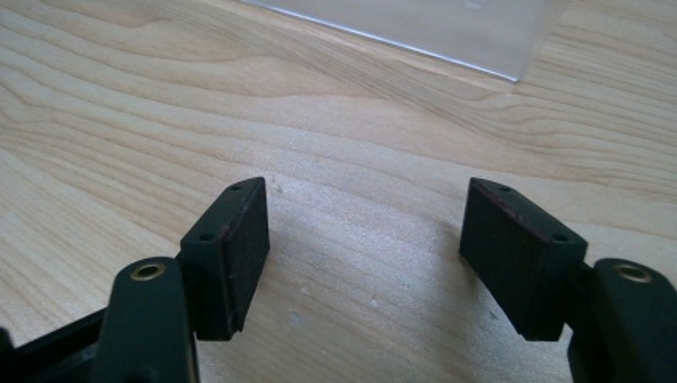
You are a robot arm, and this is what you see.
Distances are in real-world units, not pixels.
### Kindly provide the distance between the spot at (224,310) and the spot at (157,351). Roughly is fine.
About 2 centimetres

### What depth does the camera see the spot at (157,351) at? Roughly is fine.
About 4 centimetres

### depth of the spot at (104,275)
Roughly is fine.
About 11 centimetres

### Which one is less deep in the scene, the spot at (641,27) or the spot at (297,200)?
The spot at (297,200)

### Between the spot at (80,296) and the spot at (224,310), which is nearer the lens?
The spot at (224,310)

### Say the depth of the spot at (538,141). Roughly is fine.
About 13 centimetres

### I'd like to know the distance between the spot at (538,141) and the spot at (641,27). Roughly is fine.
About 9 centimetres

